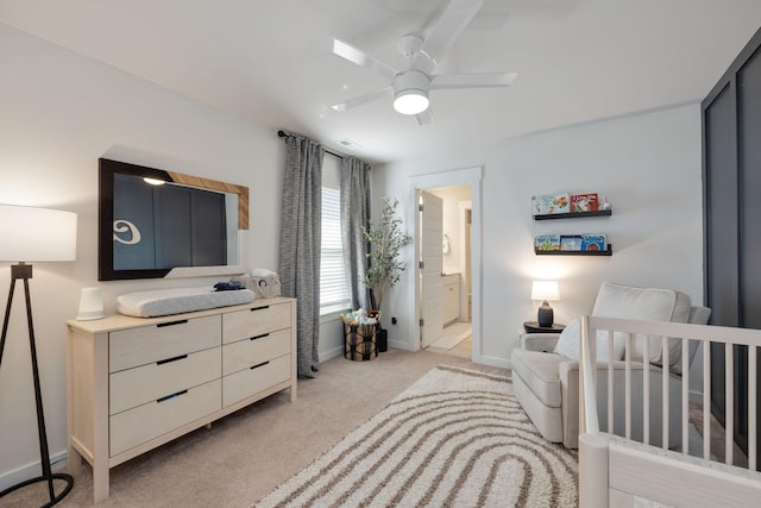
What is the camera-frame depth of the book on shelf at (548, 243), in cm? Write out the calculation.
Opposite edges: (533, 243), (560, 242)
Actual span parallel to the image plane ≈ 25.4 cm
Span in the image = √((560 − 533)² + (243 − 242)²) = 27 px
Focal length ≈ 330 px
Distance = focal length × actual span ÷ span in the image = 330 × 25.4 ÷ 27 = 310.4 cm
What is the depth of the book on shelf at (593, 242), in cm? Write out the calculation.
Opposite edges: (581, 243), (607, 243)
Actual span parallel to the image plane ≈ 23.4 cm
Span in the image = 607 − 581 = 26 px
Distance = focal length × actual span ÷ span in the image = 330 × 23.4 ÷ 26 = 297.0 cm
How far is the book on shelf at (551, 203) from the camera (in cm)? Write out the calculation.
Opposite edges: (531, 205), (570, 202)
Actual span parallel to the image plane ≈ 36.6 cm
Span in the image = √((570 − 531)² + (205 − 202)²) = 39 px
Distance = focal length × actual span ÷ span in the image = 330 × 36.6 ÷ 39 = 309.7 cm
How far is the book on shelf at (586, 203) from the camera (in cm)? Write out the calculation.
Opposite edges: (570, 203), (599, 201)
Actual span parallel to the image plane ≈ 26.4 cm
Span in the image = √((599 − 570)² + (203 − 201)²) = 29 px
Distance = focal length × actual span ÷ span in the image = 330 × 26.4 ÷ 29 = 300.4 cm
